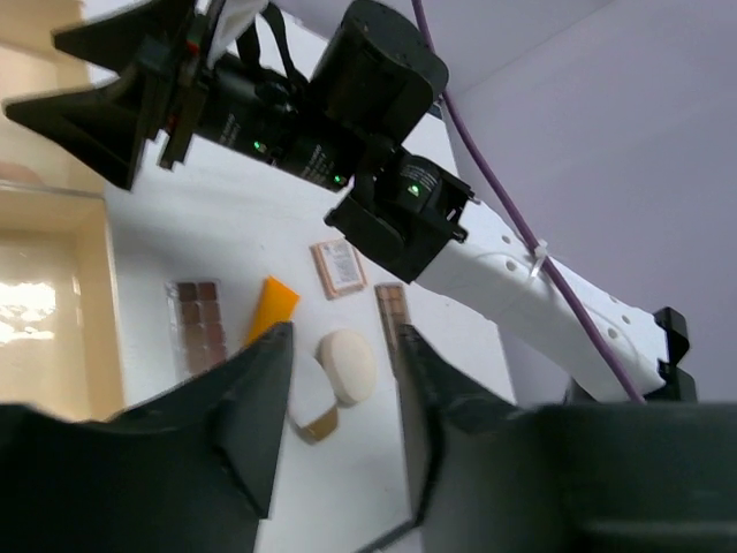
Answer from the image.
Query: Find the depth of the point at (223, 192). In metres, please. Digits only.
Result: 0.486
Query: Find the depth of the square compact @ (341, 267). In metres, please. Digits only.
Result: 0.574
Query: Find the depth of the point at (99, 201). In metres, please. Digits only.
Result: 0.316
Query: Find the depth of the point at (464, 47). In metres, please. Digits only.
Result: 0.833
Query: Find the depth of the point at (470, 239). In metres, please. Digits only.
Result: 0.299
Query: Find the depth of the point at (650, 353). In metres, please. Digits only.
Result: 0.312
